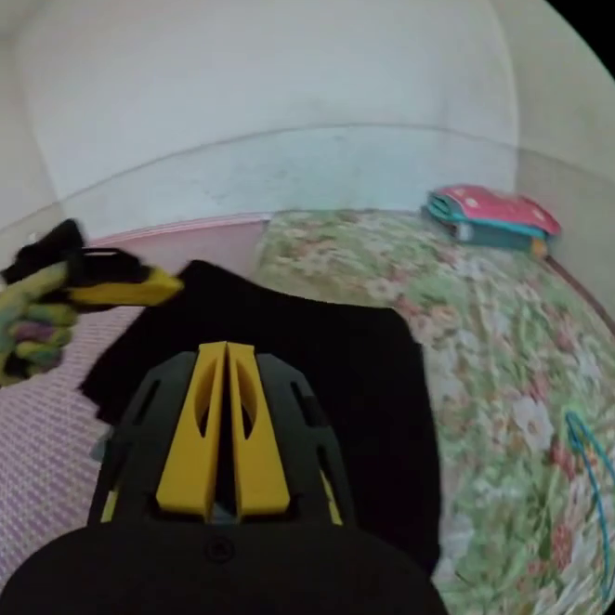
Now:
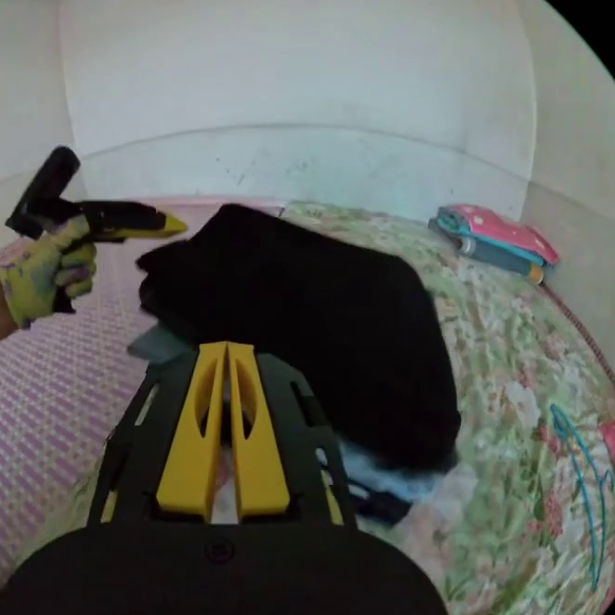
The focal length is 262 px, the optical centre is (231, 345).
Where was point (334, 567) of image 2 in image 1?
on the gripper
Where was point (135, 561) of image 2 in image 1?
on the gripper
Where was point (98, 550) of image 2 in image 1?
on the gripper
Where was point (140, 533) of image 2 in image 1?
on the gripper
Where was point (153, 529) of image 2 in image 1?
on the gripper
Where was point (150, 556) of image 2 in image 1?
on the gripper
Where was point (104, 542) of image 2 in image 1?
on the gripper
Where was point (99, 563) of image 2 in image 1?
on the gripper
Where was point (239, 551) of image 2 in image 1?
on the gripper
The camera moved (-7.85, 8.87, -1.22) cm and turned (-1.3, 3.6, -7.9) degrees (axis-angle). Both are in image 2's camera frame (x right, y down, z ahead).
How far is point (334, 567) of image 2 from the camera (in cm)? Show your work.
In image 1: it moves with the camera, so can't triangulate
Estimated depth ~ 4.0 cm
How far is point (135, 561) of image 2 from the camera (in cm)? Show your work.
In image 1: it moves with the camera, so can't triangulate
Estimated depth ~ 4.0 cm
